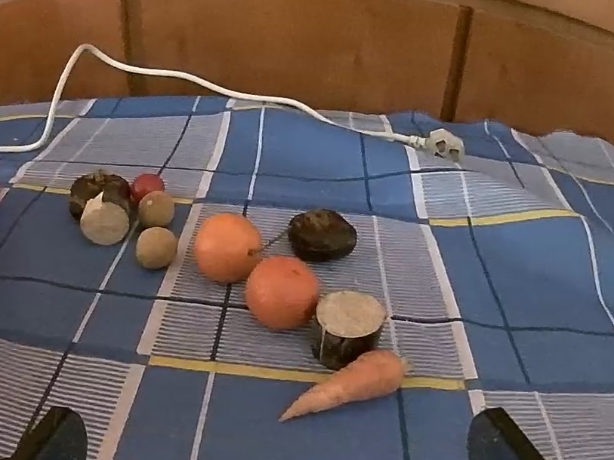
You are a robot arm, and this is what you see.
From the image, the width of the dark fruit @ (322, 234) is estimated at 0.044 m.
The dark fruit @ (322, 234) and the small carrot @ (376, 373) are 0.109 m apart.
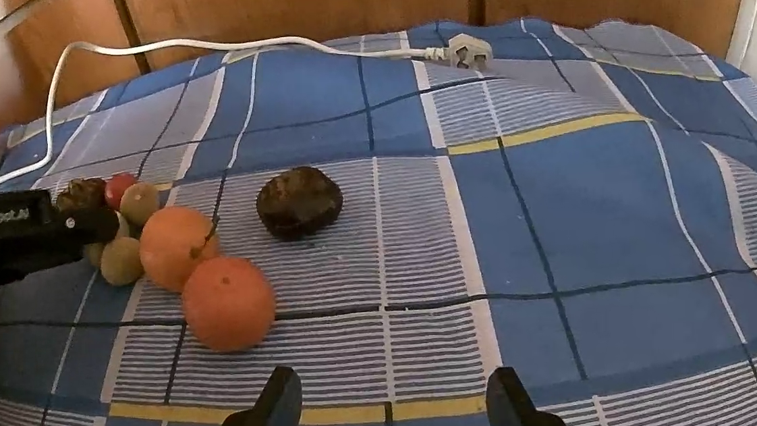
From the image, the width of the dark wrinkled fruit @ (299, 202) is estimated at 0.041 m.
The dark wrinkled fruit @ (299, 202) and the blue checked cloth @ (606, 215) are 0.160 m apart.
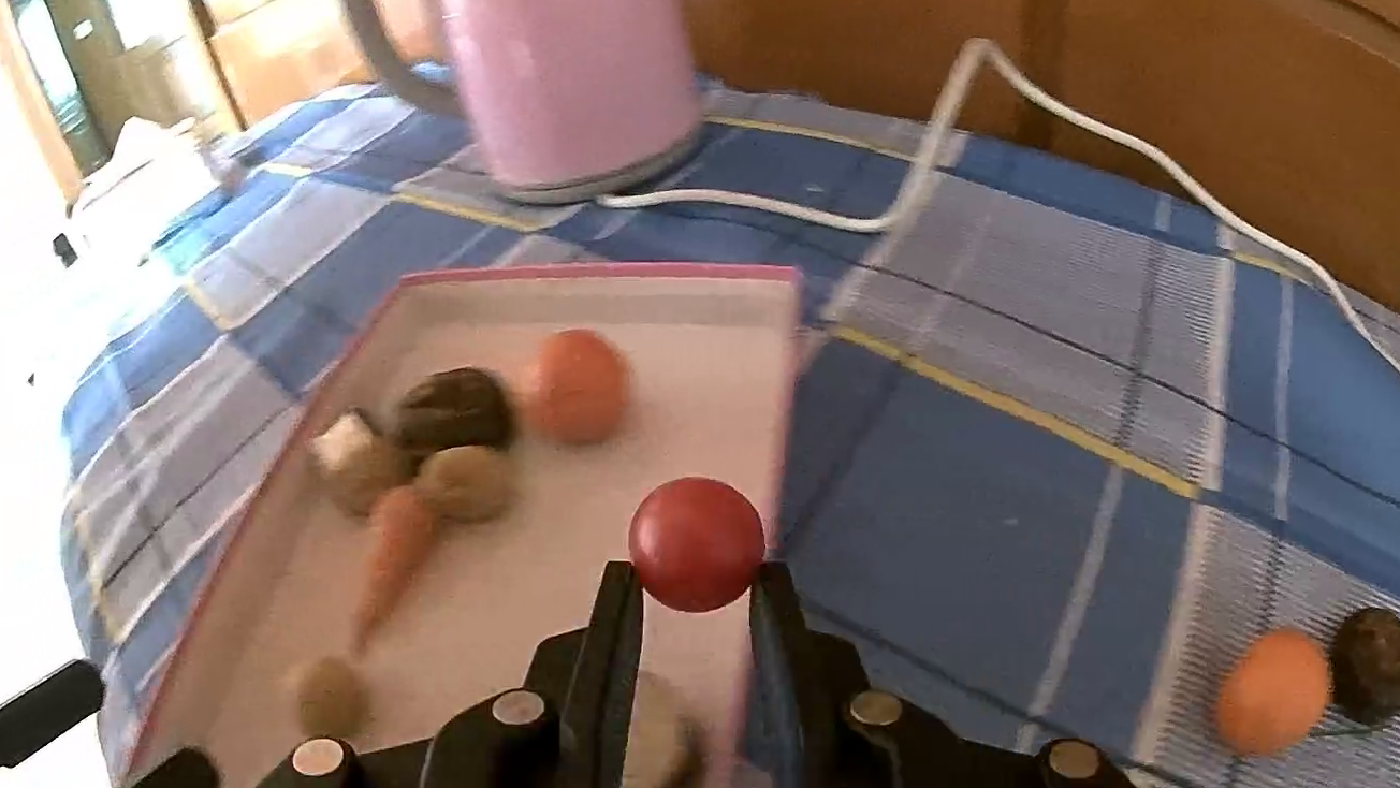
From the image, the width of the small red tomato @ (694, 539) is estimated at 0.023 m.
The pink electric kettle @ (556, 6) and the small red tomato @ (694, 539) are 0.297 m apart.
